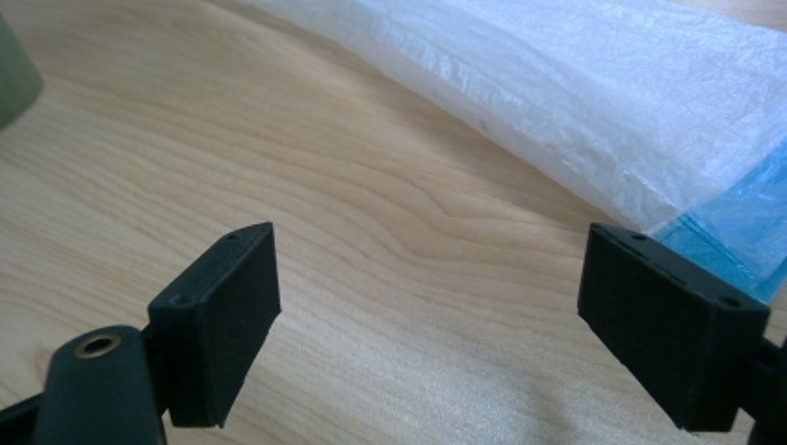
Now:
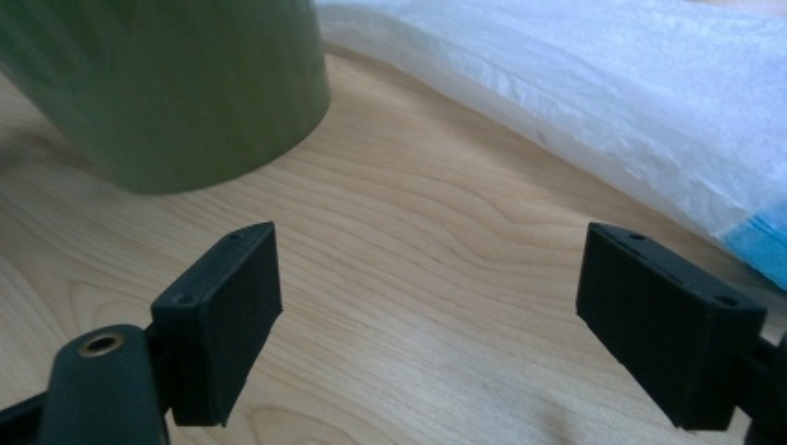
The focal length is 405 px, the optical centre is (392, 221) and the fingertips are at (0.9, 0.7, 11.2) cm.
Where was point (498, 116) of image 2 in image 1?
[440, 101]
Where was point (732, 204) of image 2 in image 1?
[664, 202]
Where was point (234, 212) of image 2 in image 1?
[150, 199]
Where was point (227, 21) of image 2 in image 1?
out of view
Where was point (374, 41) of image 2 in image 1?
[318, 16]
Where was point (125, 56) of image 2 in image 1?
out of view
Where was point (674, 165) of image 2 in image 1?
[611, 159]
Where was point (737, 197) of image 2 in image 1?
[670, 194]
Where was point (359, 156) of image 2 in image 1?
[293, 141]
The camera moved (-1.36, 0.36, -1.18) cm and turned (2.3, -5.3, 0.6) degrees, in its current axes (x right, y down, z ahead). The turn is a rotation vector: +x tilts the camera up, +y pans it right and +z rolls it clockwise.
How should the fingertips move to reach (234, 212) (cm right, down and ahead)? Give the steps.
Same point in image 1: (150, 199)
Lens distortion: small
Corrected for the turn = (150, 199) rotated by (-2.3, 5.3, -0.6) degrees = (198, 218)
Parallax in x = 198 - 234 = -36 px
Pixels from centre = 198 - 392 = -194 px
Depth = (focal length * move right - pixels from centre * move ahead) / parallax = (405 * (-1.36) - (-194) * (-1.18)) / (-36) = (-550.8 - 228.92) / (-36) = -779.72 / (-36) = 21.7 cm
Right of the camera = (x - centre x) * depth / focal length = (234 - 392) * 21.7 / 405 = -8.5 cm
Down from the camera = (y - centre y) * depth / focal length = (212 - 221) * 21.7 / 405 = -0.5 cm
From the fingertips = (right, down, depth) - fingertips = (-8.5, -0.5, 21.7) - (0.9, 0.7, 11.2) = (-9.4, -1.2, 10.5) cm
Between the fingers? no
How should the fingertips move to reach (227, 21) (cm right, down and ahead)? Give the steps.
Same point in image 1: out of view, so can't triangulate
Depth by eye ≈ 18.0 cm
Right of the camera = (x - centre x) * depth / focal length = (227 - 392) * 18.0 / 405 = -7.3 cm
Down from the camera = (y - centre y) * depth / focal length = (21 - 221) * 18.0 / 405 = -8.9 cm
From the fingertips = (right, down, depth) - fingertips = (-7.3, -8.9, 18.0) - (0.9, 0.7, 11.2) = (-8.2, -9.6, 6.8) cm
Between the fingers? no
